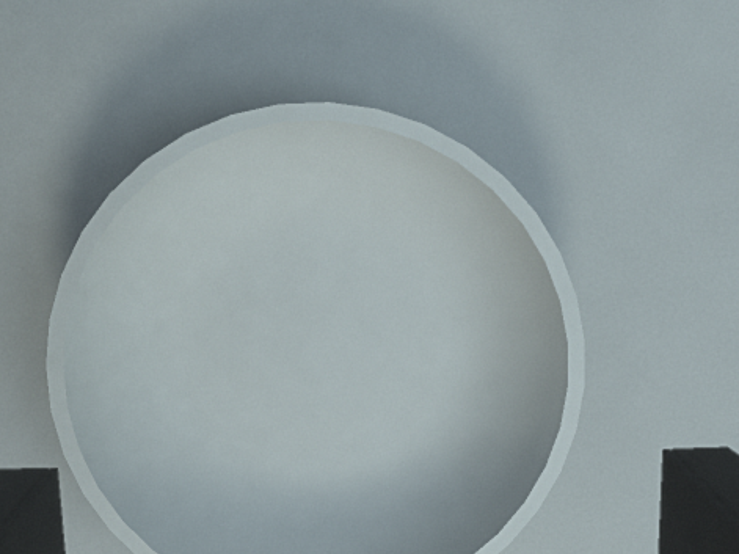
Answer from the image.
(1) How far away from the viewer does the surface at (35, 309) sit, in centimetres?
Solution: 17.9
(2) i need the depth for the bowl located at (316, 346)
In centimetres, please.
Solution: 17.8
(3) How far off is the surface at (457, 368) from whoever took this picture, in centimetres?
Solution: 17.9
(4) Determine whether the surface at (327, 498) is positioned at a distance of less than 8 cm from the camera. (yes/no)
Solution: No.
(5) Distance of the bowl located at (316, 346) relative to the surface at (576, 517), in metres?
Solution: 0.067
